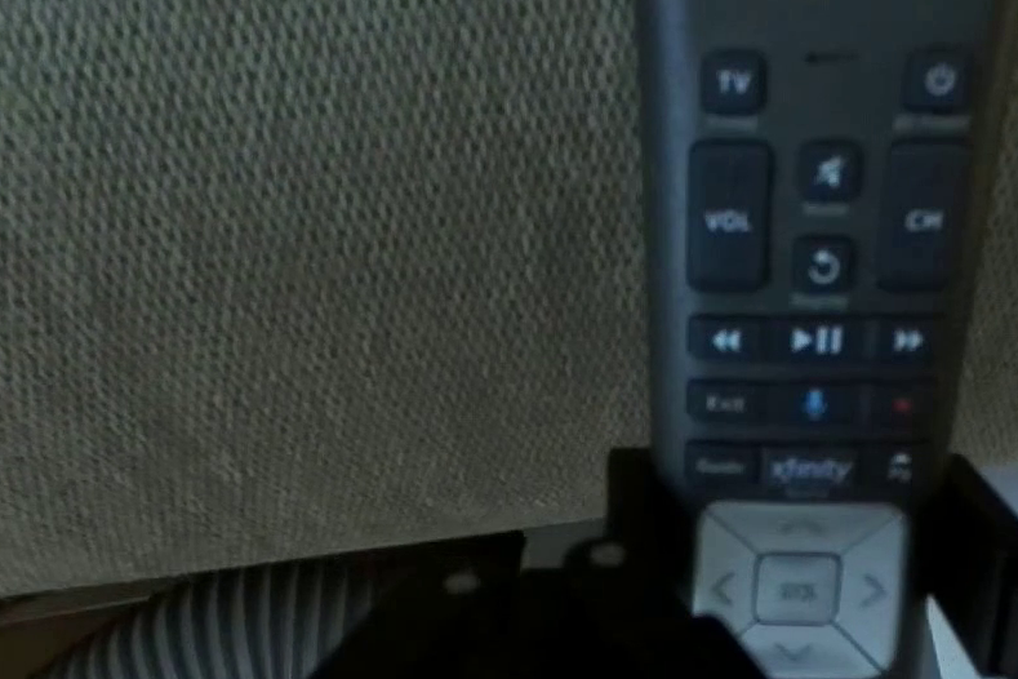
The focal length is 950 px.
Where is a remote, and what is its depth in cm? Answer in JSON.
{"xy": [828, 56], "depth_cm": 11.6}
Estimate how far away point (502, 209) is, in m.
0.200
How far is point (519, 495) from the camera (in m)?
0.263
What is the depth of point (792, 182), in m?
0.124
